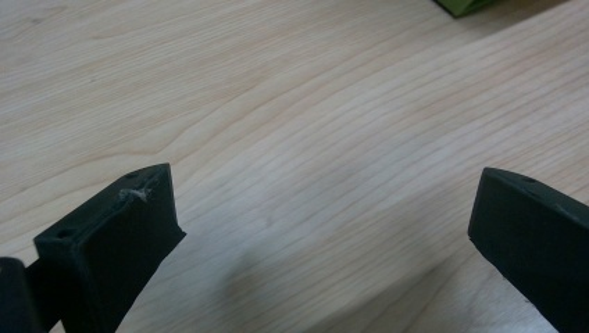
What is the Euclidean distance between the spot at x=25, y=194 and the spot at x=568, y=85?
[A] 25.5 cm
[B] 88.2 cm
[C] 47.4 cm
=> [A] 25.5 cm
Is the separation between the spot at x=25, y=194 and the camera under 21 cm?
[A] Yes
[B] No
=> [A] Yes
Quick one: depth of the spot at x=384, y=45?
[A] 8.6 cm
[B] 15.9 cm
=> [B] 15.9 cm
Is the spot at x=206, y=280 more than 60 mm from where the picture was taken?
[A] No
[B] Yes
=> [B] Yes
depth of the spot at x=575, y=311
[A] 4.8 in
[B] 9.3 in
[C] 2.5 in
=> [C] 2.5 in
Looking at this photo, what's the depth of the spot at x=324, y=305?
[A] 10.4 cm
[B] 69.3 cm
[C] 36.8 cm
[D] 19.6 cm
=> [A] 10.4 cm
